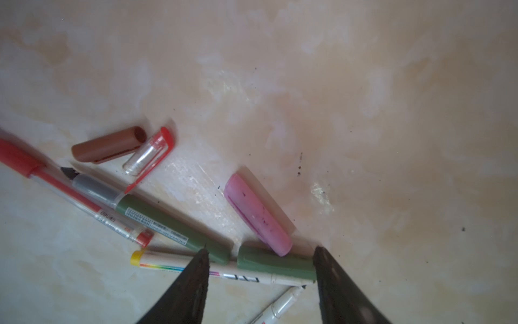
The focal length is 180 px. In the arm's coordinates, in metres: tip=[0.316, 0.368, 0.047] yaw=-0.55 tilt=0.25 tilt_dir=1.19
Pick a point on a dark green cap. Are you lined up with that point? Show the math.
Dark green cap: pixel (274, 262)
Going straight down, the gripper lands at: (261, 230)
Offset right in the image ≈ 0.009 m
Offset up in the image ≈ -0.023 m
Image right, in the arm's axes = (cos(yaw), sin(yaw)) = (cos(-0.55), sin(-0.55)) = (0.853, -0.523)
Image up, in the arm's axes = (-sin(yaw), cos(yaw)) = (0.523, 0.853)
Move = offset right * image right + offset up * image up = 0.009 * (0.853, -0.523) + (-0.023) * (0.523, 0.853) = (-0.004, -0.024) m
Target = tip + move = (0.316, 0.368) + (-0.004, -0.024) = (0.312, 0.344) m
Length of the move = sqrt((-0.004)^2 + (-0.024)^2) = 0.024 m
Lined up (within 0.02 m)? 0.024 >= 0.02, so no
